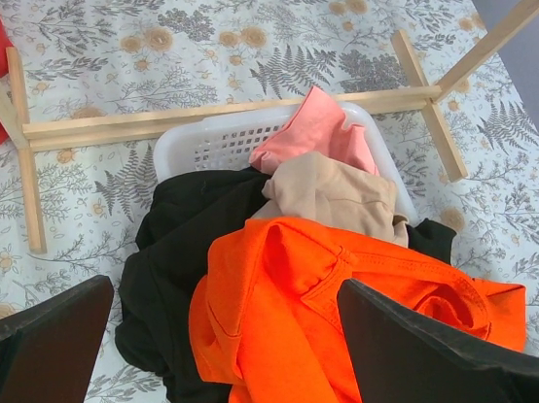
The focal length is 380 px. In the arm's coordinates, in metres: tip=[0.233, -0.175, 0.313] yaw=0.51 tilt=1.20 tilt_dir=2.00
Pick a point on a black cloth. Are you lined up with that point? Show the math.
Black cloth: at (198, 208)
Spot straight below the gripper: (179, 324)
Offset right in the picture ≈ 0.013 m
Offset up in the picture ≈ 0.106 m
Picture right, in the arm's axes = (cos(yaw), sin(yaw)) = (cos(0.51), sin(0.51)) = (0.873, 0.488)
Picture up, in the arm's axes = (-sin(yaw), cos(yaw)) = (-0.488, 0.873)
Move = offset right × picture right + offset up × picture up = 0.013 × (0.873, 0.488) + 0.106 × (-0.488, 0.873) = (-0.040, 0.099) m
New position = tip + move = (0.233, -0.175) + (-0.040, 0.099) = (0.193, -0.076) m
Distance to move = √((-0.040)² + 0.099²) = 0.107 m
Lined up (within 0.02 m)? 0.107 ≥ 0.02, so no
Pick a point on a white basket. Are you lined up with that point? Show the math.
White basket: at (220, 143)
Spot straight below the gripper: (179, 324)
Offset right in the picture ≈ 0.041 m
Offset up in the picture ≈ 0.205 m
Picture right, in the arm's axes = (cos(yaw), sin(yaw)) = (cos(0.51), sin(0.51)) = (0.873, 0.488)
Picture up, in the arm's axes = (-sin(yaw), cos(yaw)) = (-0.488, 0.873)
Move = offset right × picture right + offset up × picture up = 0.041 × (0.873, 0.488) + 0.205 × (-0.488, 0.873) = (-0.064, 0.199) m
New position = tip + move = (0.233, -0.175) + (-0.064, 0.199) = (0.169, 0.024) m
Distance to move = √((-0.064)² + 0.199²) = 0.209 m
Lined up (within 0.02 m)? 0.209 ≥ 0.02, so no
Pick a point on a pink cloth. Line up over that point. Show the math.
Pink cloth: at (315, 128)
Spot straight below the gripper: (179, 324)
Offset right in the picture ≈ 0.156 m
Offset up in the picture ≈ 0.236 m
Picture right, in the arm's axes = (cos(yaw), sin(yaw)) = (cos(0.51), sin(0.51)) = (0.873, 0.488)
Picture up, in the arm's axes = (-sin(yaw), cos(yaw)) = (-0.488, 0.873)
Move = offset right × picture right + offset up × picture up = 0.156 × (0.873, 0.488) + 0.236 × (-0.488, 0.873) = (0.021, 0.282) m
New position = tip + move = (0.233, -0.175) + (0.021, 0.282) = (0.254, 0.107) m
Distance to move = √(0.021² + 0.282²) = 0.283 m
Already lined up (within 0.02 m)? 0.283 ≥ 0.02, so no
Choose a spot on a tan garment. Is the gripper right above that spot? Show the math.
Tan garment: at (312, 186)
Spot straight below the gripper: (179, 324)
Offset right in the picture ≈ 0.099 m
Offset up in the picture ≈ 0.106 m
Picture right, in the arm's axes = (cos(yaw), sin(yaw)) = (cos(0.51), sin(0.51)) = (0.873, 0.488)
Picture up, in the arm's axes = (-sin(yaw), cos(yaw)) = (-0.488, 0.873)
Move = offset right × picture right + offset up × picture up = 0.099 × (0.873, 0.488) + 0.106 × (-0.488, 0.873) = (0.035, 0.141) m
New position = tip + move = (0.233, -0.175) + (0.035, 0.141) = (0.268, -0.034) m
Distance to move = √(0.035² + 0.141²) = 0.145 m
Lined up (within 0.02 m)? 0.145 ≥ 0.02, so no
